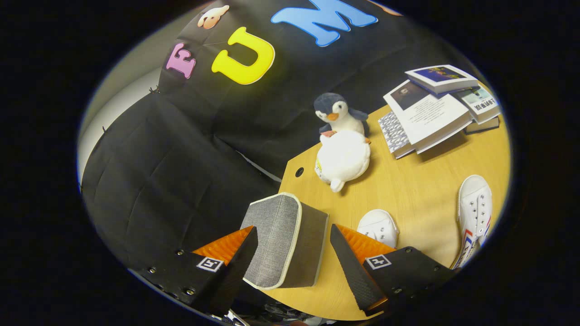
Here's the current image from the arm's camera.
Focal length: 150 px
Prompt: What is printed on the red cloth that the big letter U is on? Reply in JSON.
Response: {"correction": "The cloth behind the letter U is black, not red."}

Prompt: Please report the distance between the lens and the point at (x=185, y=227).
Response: Depth: 62.0 centimeters.

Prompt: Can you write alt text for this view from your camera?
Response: A plush penguin, a white plush toy, books, white shoes and a grey box sit on a wooden desk beside a black cloth with colourful letters.

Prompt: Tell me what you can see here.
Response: Between your orange-tipped gripper fingers is a grey fabric box on a light wooden desk, with soft toys, a stack of books and a pair of white shoes further off, and a black cloth with bright letters to the left.

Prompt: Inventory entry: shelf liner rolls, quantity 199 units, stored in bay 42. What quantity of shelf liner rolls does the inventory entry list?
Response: 199 units

